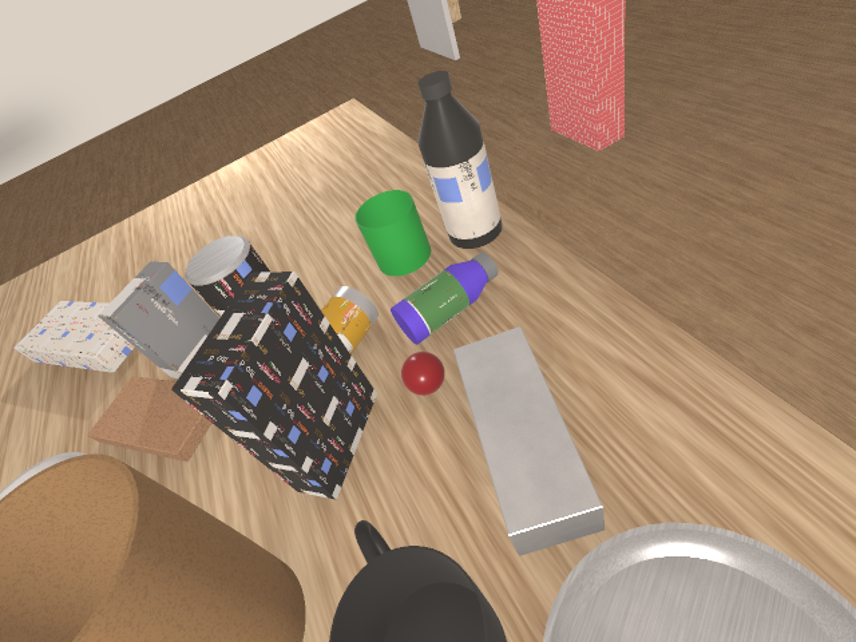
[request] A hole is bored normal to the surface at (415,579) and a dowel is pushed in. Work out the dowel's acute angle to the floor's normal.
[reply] ~88 degrees
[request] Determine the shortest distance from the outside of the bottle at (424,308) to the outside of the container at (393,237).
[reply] ~6.2 cm
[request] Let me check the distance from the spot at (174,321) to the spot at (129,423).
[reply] ~11.6 cm
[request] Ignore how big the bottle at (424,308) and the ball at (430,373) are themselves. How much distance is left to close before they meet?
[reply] ~2.2 cm
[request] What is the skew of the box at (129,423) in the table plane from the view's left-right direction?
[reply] ~17 degrees
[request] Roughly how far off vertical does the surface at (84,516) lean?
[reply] ~0 degrees
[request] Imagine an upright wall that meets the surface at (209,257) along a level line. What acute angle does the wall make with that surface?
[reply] ~90 degrees
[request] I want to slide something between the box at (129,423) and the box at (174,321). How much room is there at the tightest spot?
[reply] ~1.1 cm
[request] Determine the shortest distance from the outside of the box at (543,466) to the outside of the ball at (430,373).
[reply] ~1.4 cm
